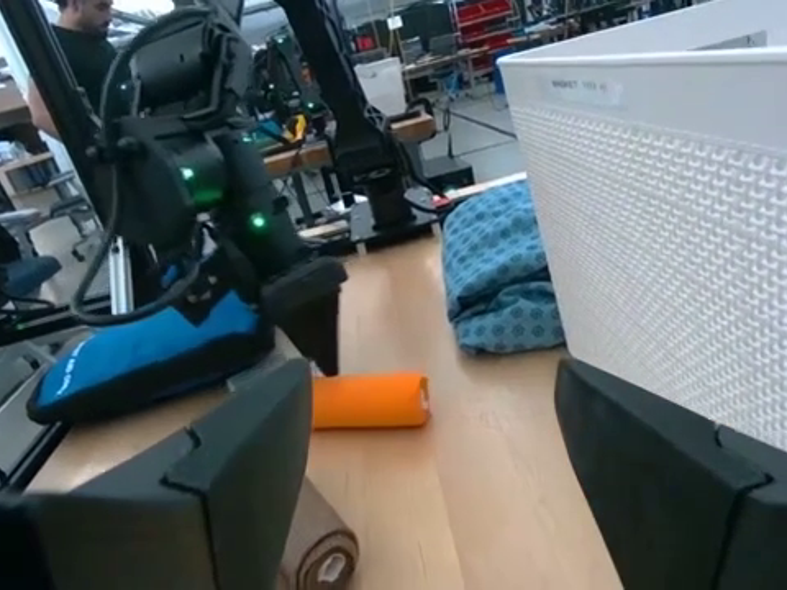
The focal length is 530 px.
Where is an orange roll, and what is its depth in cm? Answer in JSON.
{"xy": [358, 400], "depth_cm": 37.8}
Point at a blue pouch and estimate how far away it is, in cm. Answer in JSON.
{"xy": [151, 359], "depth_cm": 46.8}
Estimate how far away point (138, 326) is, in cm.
52.7
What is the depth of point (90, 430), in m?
0.483
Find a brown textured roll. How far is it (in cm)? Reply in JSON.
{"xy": [318, 564], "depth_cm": 26.0}
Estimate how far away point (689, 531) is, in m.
0.067
